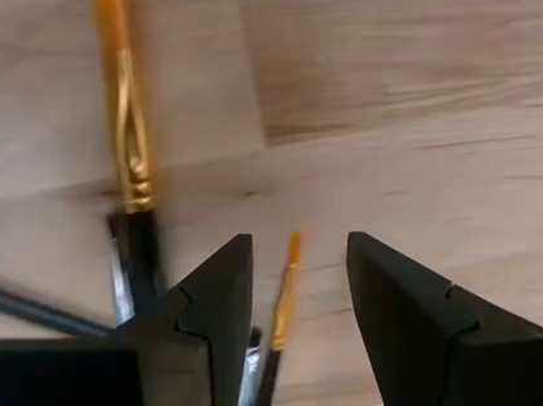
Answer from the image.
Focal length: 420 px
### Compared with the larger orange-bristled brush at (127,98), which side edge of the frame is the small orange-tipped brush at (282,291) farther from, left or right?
left

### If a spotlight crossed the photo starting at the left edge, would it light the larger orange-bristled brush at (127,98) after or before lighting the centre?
before

